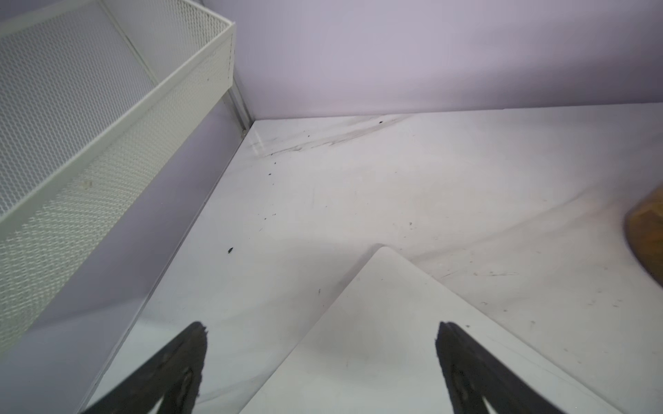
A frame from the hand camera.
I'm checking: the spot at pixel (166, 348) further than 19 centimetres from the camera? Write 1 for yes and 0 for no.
0
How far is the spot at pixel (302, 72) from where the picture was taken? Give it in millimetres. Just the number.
422
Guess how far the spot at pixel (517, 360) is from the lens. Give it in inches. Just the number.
6.9
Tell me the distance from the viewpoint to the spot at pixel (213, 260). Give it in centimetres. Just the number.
29.5
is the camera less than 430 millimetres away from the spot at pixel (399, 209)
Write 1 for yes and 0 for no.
1
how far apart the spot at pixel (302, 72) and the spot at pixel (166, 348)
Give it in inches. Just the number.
17.2
